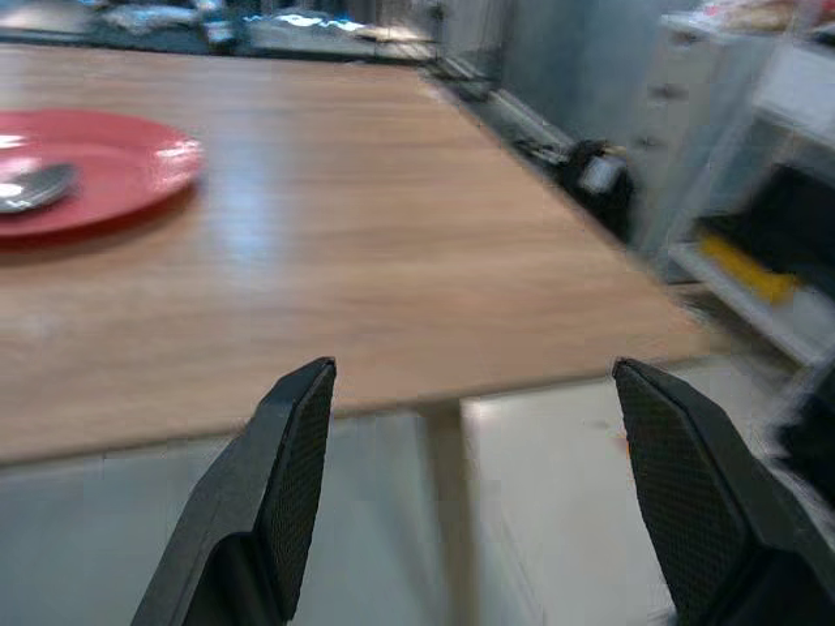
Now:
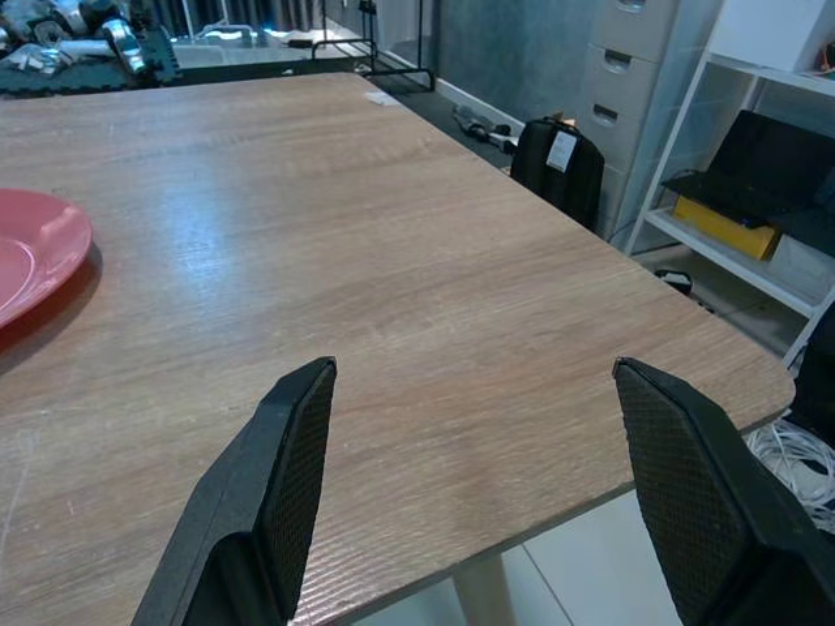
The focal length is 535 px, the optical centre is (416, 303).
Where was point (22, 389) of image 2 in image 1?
[134, 254]
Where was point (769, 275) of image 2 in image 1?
[783, 321]
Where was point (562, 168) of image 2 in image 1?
[594, 192]
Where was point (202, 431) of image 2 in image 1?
[261, 300]
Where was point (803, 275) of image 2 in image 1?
[810, 324]
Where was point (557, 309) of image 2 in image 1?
[545, 270]
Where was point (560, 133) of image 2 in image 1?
[595, 159]
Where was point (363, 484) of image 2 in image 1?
[372, 350]
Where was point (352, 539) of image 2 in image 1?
[359, 378]
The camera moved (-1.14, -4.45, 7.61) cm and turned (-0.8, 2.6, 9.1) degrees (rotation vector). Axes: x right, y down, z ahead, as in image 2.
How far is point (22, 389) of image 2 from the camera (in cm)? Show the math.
Match in image 1: (134, 254)
Lens distortion: small
Corrected for the turn = (134, 254) rotated by (0.8, -2.6, -9.1) degrees = (97, 294)
Shift in y = 294 − 389 = -95 px
Pixels from centre = 294 − 303 = -9 px
Depth = (focal length × move down − pixels from centre × move ahead) ÷ shift = (535 × (-4.45) − (-9) × 7.61) ÷ (-95) = (-2380.75 − (-68.49)) ÷ (-95) = -2312.26 ÷ (-95) = 24.3 cm
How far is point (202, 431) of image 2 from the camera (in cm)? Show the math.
Match in image 1: (261, 300)
Lens distortion: small
Corrected for the turn = (261, 300) rotated by (0.8, -2.6, -9.1) degrees = (235, 319)
Shift in y = 319 − 431 = -112 px
Pixels from centre = 319 − 303 = 16 px
Depth = (focal length × move down − pixels from centre × move ahead) ÷ shift = (535 × (-4.45) − 16 × 7.61) ÷ (-112) = (-2380.75 − 121.76) ÷ (-112) = -2502.51 ÷ (-112) = 22.3 cm
